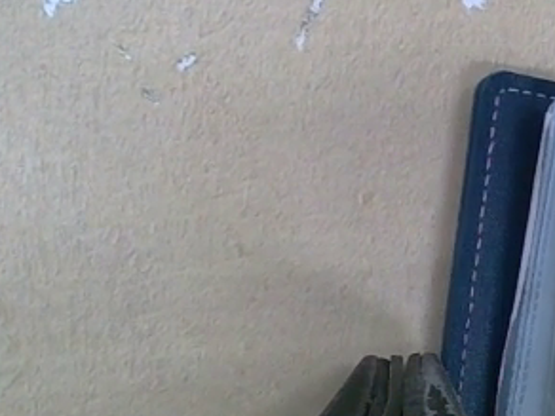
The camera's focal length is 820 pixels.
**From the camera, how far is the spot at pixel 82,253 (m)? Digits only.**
0.145

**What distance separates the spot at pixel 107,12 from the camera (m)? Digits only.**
0.143

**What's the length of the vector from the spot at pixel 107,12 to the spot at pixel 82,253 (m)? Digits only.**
0.040

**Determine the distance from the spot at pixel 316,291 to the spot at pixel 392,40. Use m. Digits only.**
0.047

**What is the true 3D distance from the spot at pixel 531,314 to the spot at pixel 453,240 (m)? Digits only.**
0.020

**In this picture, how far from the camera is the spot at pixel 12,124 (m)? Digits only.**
0.143

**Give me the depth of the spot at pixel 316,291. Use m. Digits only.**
0.149

